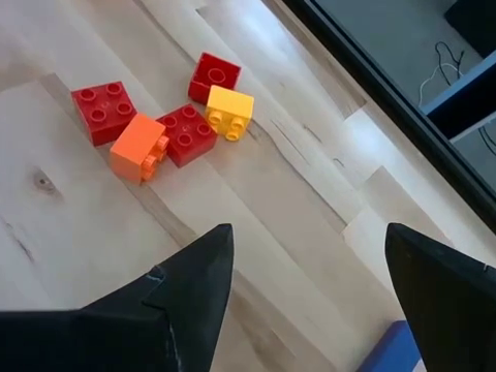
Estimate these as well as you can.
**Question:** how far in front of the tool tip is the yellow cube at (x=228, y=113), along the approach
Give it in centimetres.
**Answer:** The yellow cube at (x=228, y=113): 14.2 centimetres.

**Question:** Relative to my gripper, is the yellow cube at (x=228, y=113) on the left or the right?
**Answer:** Left!

